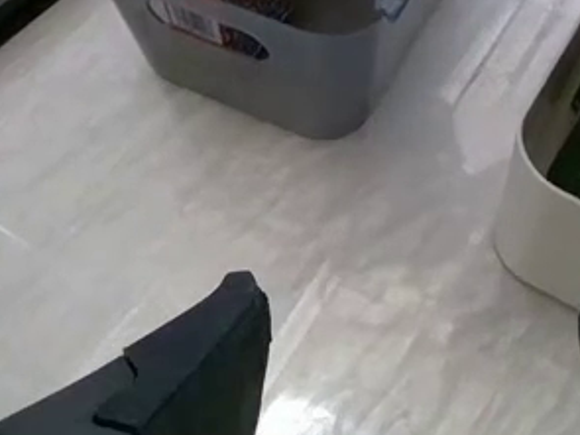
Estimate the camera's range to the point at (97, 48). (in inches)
13.9 inches
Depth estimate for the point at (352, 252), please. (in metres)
0.284 metres
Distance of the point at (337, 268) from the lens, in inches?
11.1 inches
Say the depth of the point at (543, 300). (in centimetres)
26.6 centimetres
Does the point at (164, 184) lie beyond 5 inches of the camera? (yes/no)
Yes
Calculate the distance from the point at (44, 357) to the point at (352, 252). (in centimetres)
13.5 centimetres
